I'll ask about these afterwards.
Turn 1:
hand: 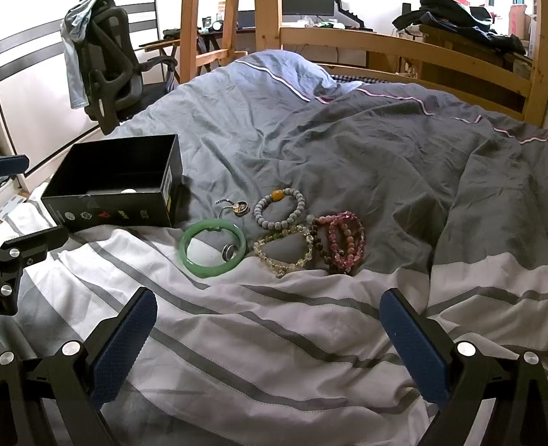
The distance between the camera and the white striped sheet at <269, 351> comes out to 0.183 m.
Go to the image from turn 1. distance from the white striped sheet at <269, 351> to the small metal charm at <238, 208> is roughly 0.192 m
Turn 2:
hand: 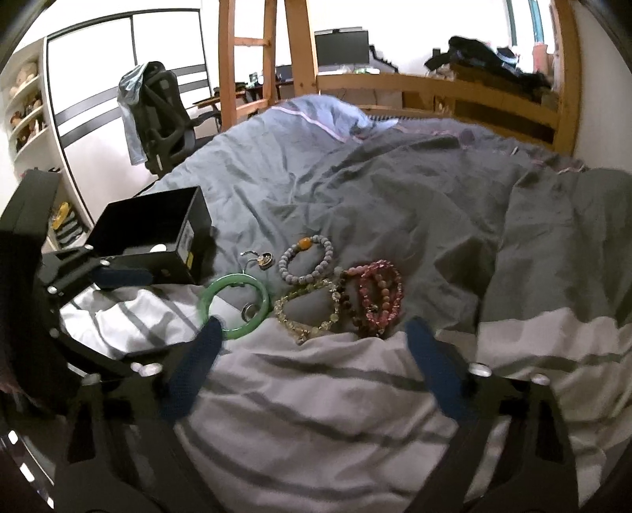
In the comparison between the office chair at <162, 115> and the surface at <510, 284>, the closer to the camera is the surface at <510, 284>.
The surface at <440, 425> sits 0.130 m from the camera.
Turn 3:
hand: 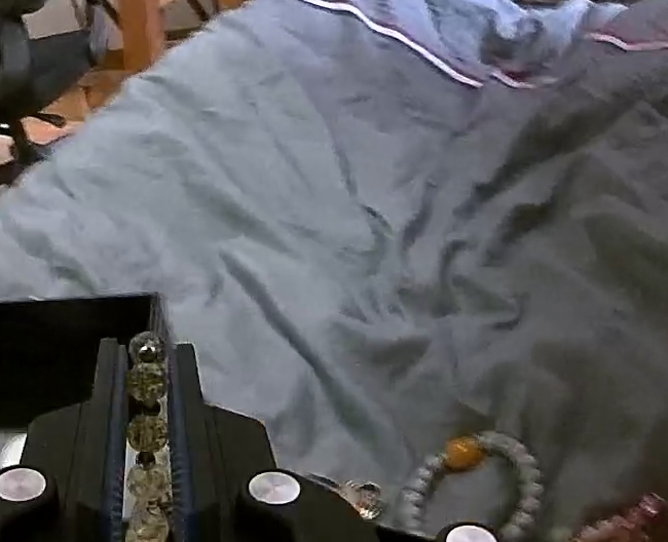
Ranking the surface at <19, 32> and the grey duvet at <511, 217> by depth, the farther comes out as the surface at <19, 32>.
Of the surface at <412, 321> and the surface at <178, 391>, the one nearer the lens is the surface at <178, 391>.
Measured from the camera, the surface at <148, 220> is 0.409 m away.
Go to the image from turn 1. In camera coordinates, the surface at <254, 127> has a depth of 0.496 m.
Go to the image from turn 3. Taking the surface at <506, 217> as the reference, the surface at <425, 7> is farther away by 0.206 m.
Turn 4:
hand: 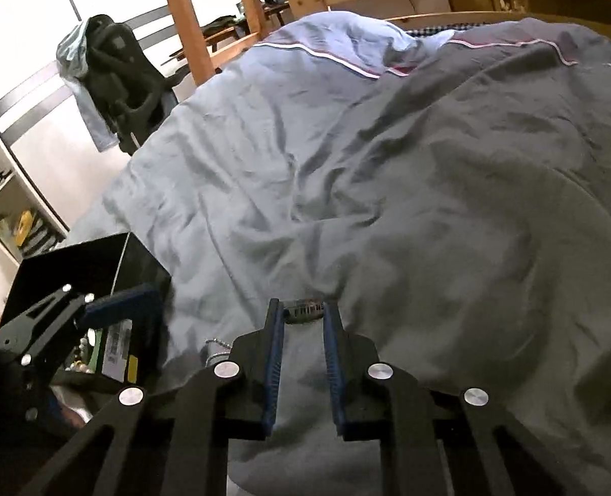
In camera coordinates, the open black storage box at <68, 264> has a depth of 0.231 m.
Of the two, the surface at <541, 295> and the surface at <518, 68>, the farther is the surface at <518, 68>.
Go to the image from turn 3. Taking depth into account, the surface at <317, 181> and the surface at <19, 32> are 1.180 m apart.
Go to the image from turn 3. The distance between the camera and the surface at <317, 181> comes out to 0.443 m.
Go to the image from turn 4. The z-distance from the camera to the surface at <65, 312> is 0.146 m.
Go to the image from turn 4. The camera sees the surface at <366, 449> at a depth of 0.119 m.
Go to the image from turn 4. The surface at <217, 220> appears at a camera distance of 0.255 m.
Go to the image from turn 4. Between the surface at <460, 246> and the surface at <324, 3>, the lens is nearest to the surface at <460, 246>.
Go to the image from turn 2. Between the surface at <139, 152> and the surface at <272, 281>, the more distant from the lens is the surface at <139, 152>.
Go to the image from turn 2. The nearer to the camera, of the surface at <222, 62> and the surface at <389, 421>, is the surface at <389, 421>.
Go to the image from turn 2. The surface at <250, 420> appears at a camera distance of 0.124 m.
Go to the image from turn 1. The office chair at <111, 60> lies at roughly 1.112 m from the camera.
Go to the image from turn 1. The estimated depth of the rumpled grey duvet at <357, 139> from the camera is 0.410 m.
